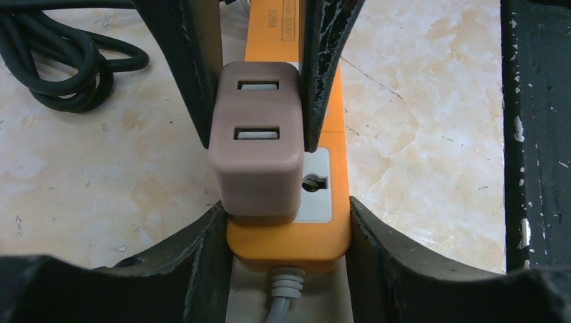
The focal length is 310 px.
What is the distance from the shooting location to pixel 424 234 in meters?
0.151

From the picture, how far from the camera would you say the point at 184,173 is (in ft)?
0.533

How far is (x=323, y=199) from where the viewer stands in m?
0.123

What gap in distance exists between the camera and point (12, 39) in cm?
17.4

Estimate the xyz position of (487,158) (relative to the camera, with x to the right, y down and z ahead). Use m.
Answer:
(0.114, -0.002, 0.171)

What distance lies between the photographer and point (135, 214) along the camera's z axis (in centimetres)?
15.2

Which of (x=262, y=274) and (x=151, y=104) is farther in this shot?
(x=151, y=104)

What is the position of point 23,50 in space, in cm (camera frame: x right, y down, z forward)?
(-14.6, -6.2, 17.3)

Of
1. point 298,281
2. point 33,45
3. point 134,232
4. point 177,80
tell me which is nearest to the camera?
point 177,80

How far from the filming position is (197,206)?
155 mm

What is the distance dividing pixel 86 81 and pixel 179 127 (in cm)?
4.9

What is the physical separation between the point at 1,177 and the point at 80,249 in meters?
0.062

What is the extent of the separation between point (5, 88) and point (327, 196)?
20.1 centimetres

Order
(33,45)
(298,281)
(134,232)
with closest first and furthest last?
(298,281) → (134,232) → (33,45)

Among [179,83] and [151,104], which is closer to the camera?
[179,83]

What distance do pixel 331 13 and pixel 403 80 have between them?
142 mm

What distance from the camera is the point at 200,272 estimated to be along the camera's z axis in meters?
0.086

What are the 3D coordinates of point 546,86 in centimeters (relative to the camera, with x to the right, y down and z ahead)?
(16.6, -4.8, 19.3)

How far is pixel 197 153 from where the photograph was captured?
168 mm

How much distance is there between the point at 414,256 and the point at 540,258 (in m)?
0.113

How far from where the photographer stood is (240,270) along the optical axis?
0.141 m

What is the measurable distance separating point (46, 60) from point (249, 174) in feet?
0.625

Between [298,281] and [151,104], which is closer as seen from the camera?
[298,281]
